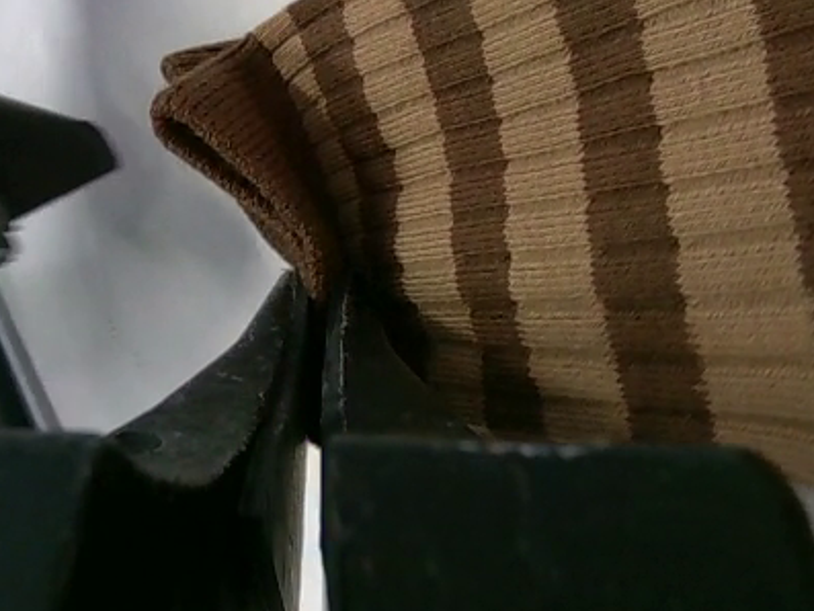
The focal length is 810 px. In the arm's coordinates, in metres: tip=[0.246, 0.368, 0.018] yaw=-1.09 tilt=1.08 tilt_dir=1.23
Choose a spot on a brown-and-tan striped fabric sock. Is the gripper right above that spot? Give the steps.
Brown-and-tan striped fabric sock: at (640, 134)
Where the gripper would land: (326, 292)
Offset right in the image ≈ 0.062 m
Offset up in the image ≈ 0.034 m
Image right, in the arm's axes = (cos(yaw), sin(yaw)) = (cos(-1.09), sin(-1.09)) = (0.462, -0.887)
Image up, in the arm's axes = (-sin(yaw), cos(yaw)) = (0.887, 0.462)
Move = offset right · image right + offset up · image up = 0.062 · (0.462, -0.887) + 0.034 · (0.887, 0.462) = (0.059, -0.039) m
Target = tip + move = (0.246, 0.368) + (0.059, -0.039) = (0.305, 0.329) m
Distance to move = √(0.059² + (-0.039)²) = 0.071 m
Lined up (within 0.02 m)? 0.071 ≥ 0.02, so no
